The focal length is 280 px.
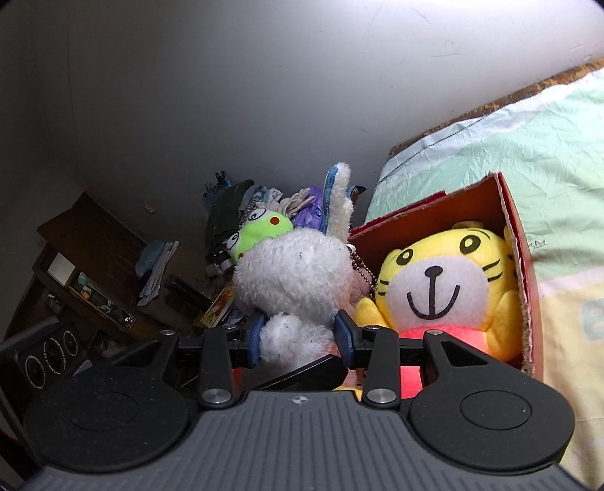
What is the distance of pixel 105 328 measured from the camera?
211.8 centimetres

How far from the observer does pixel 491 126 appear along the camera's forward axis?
377 mm

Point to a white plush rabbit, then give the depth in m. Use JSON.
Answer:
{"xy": [294, 276], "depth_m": 0.127}

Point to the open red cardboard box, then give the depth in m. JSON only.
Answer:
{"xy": [519, 264], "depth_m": 0.121}

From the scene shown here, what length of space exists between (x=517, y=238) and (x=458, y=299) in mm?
54

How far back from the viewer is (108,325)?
7.063 ft

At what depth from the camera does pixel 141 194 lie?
4.938 ft

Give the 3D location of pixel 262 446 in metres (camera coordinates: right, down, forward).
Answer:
(-0.007, 0.037, 0.042)

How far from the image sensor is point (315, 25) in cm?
46.0

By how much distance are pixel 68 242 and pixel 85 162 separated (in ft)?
2.398

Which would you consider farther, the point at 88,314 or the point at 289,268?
the point at 88,314

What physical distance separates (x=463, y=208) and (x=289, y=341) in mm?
178

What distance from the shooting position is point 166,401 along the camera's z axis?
0.164ft

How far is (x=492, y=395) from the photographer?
48mm

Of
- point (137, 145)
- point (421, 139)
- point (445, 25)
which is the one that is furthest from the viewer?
point (137, 145)

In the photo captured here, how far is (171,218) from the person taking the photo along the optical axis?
1.604 meters

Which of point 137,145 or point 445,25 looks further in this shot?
point 137,145

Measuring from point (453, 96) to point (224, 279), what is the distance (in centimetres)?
97.5

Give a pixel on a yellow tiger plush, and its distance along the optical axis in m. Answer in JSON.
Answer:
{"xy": [441, 291], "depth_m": 0.166}

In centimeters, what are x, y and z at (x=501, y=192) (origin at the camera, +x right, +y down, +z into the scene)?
(13.9, -3.6, 15.7)
